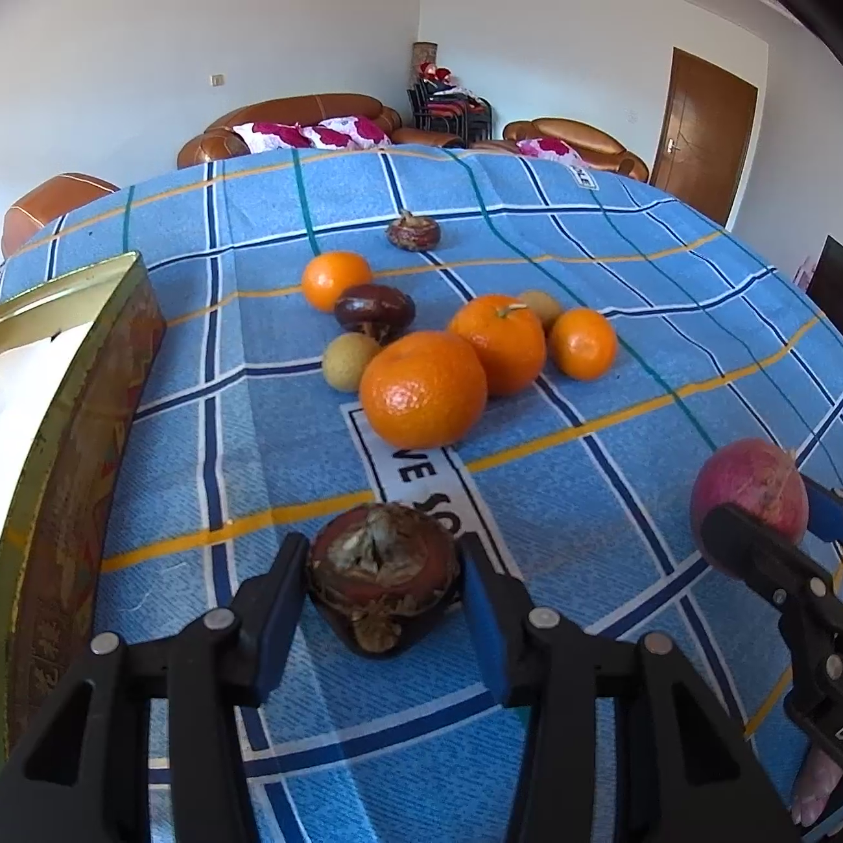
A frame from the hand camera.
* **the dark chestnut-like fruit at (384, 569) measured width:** 4 cm
